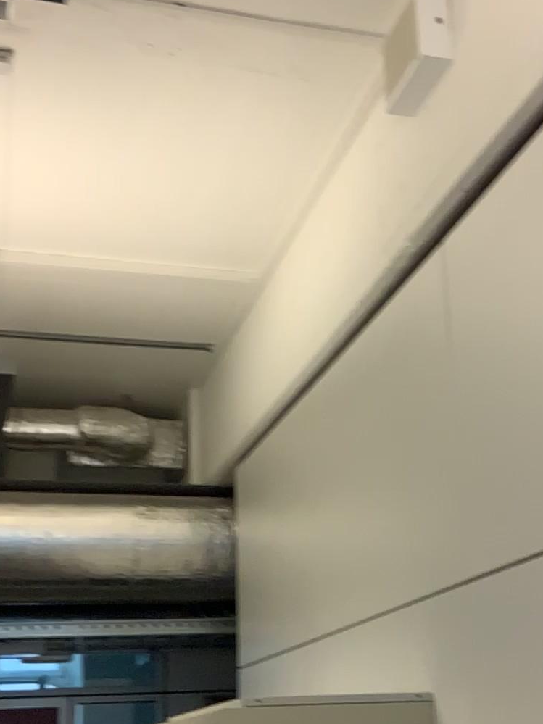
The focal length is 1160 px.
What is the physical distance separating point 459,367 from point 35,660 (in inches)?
107

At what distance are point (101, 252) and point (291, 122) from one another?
41.9 inches

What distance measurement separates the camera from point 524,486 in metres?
2.33

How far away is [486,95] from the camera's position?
8.53 feet

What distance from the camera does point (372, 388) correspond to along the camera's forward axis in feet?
10.8

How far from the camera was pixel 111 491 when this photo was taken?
15.6ft

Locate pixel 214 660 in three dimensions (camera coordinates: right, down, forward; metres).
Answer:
(-0.24, 1.28, 4.93)

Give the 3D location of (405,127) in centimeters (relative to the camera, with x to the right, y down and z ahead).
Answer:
(36, -62, 312)

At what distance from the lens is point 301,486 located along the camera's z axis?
3944 mm

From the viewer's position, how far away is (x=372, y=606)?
10.5ft

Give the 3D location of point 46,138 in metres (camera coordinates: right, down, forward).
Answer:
(-0.64, -0.64, 3.44)

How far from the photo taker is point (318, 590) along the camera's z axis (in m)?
3.72

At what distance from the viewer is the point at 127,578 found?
4864 mm

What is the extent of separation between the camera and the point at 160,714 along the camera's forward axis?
193 inches
